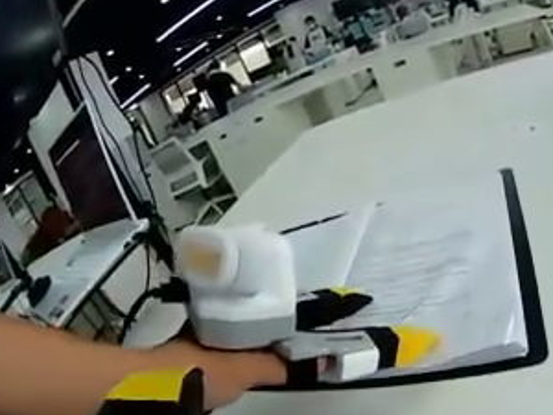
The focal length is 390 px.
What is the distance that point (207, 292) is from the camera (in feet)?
0.733

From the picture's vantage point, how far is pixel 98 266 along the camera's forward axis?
2.124ft

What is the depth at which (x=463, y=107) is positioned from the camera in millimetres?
766

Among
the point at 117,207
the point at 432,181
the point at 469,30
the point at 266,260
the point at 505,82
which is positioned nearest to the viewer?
the point at 266,260

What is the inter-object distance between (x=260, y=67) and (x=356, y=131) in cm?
543.0

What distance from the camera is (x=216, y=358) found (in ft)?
0.766

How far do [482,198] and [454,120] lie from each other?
0.369m

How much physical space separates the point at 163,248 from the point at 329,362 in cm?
71.3

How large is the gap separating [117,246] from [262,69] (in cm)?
580.9

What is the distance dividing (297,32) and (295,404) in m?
6.297

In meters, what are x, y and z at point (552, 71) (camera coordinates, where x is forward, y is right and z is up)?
(0.711, 0.629, 0.340)

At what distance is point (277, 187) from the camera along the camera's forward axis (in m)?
0.926

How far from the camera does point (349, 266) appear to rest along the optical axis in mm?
448

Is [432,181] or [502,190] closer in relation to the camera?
[502,190]

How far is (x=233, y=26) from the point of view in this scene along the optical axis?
591.1 cm

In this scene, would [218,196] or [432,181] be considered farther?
[218,196]

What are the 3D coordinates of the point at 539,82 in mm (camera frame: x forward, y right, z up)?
(696, 571, 295)

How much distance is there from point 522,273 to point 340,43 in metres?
6.026

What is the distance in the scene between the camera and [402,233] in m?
0.445

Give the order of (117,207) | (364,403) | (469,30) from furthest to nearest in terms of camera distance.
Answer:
1. (469,30)
2. (117,207)
3. (364,403)

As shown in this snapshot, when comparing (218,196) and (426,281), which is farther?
(218,196)

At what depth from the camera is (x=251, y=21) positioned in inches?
233.98

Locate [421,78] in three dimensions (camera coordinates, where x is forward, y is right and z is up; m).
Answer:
(2.300, 0.900, 0.851)
